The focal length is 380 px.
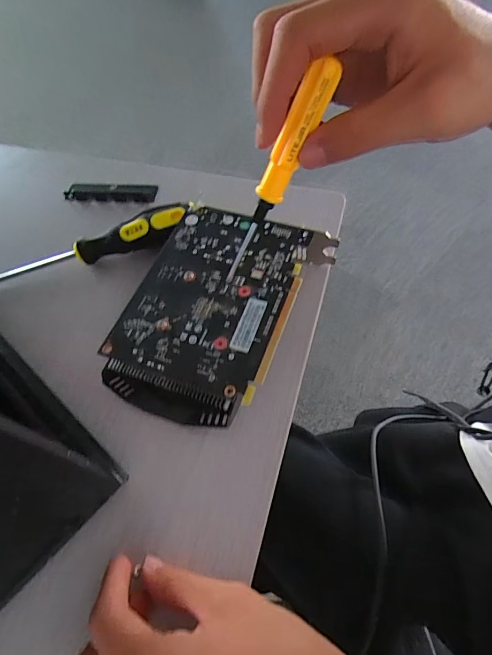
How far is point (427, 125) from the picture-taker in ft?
0.568

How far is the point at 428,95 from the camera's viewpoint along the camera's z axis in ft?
0.538

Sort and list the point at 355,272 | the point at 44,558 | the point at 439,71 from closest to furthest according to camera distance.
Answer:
the point at 439,71 → the point at 44,558 → the point at 355,272

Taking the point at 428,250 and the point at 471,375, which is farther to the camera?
the point at 428,250

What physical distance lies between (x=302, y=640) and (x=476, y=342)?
114.7cm

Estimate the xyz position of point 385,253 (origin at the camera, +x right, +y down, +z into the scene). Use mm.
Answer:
(474, -252, 1300)

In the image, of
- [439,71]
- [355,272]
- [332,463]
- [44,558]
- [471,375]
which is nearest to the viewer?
[439,71]

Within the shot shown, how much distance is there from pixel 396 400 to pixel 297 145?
979mm

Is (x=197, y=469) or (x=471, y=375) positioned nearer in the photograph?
(x=197, y=469)

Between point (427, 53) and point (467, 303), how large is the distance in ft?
3.916

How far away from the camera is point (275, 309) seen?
260 mm

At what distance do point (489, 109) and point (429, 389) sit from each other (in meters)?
0.989

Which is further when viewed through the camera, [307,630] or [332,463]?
[332,463]

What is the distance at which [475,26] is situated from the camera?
0.531 feet

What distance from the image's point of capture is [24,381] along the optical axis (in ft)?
0.879

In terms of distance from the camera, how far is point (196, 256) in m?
0.291

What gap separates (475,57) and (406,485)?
1.149 ft

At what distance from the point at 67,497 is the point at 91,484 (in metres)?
0.014

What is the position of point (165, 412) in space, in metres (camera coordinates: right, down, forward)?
(-0.056, 0.059, 0.265)

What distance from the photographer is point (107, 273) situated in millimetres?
333

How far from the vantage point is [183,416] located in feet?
0.864

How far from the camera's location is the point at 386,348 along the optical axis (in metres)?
1.128

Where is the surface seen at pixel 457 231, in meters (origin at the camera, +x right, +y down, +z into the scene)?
(0.722, -0.330, 1.306)
